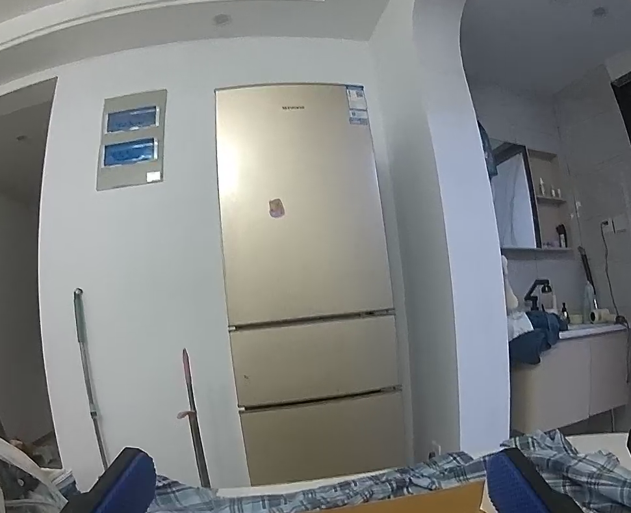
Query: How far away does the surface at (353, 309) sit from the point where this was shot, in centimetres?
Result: Approx. 123.7 centimetres.
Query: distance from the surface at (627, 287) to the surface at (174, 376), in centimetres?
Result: Approx. 232.8 centimetres.
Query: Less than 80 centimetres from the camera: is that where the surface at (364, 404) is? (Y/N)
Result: N.
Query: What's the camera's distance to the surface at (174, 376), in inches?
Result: Approx. 61.8 inches.
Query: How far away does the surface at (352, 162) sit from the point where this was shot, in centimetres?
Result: Approx. 132.6 centimetres.
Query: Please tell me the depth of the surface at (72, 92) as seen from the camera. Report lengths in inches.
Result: Approx. 67.6 inches.
